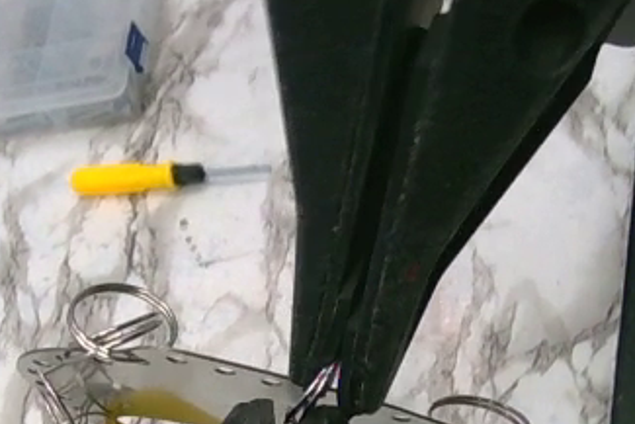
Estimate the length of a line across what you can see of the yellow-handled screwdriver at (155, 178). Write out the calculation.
Actual size ≈ 12.7 cm
Edges: (71, 178), (251, 178)
Apparent size = 251 - 71 = 180 px
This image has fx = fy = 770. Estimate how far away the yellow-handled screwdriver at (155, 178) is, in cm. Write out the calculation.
Distance from the camera = focal length * actual size / apparent size = 770 * 12.7 / 180 = 54.3 cm
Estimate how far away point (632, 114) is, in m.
0.448
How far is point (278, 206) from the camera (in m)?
0.489
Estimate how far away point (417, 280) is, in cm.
11.7
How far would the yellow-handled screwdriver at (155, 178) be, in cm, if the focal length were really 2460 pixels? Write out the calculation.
Distance from the camera = focal length * actual size / apparent size = 2460 * 12.7 / 180 = 173.6 cm
